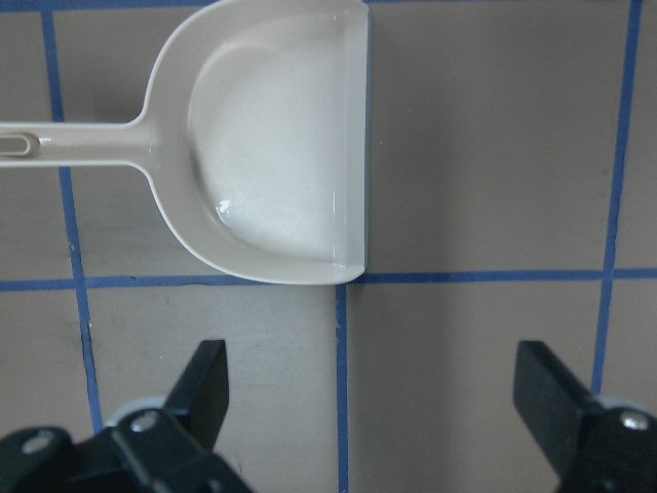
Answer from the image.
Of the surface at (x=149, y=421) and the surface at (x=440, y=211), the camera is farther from the surface at (x=440, y=211).
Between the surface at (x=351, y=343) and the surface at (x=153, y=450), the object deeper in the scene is the surface at (x=351, y=343).
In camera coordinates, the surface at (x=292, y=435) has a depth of four hundred fifty millimetres.
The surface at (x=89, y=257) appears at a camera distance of four hundred twenty-nine millimetres.
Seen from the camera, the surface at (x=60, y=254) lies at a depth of four hundred twenty-eight millimetres.
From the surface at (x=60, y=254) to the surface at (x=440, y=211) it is three hundred forty-four millimetres.
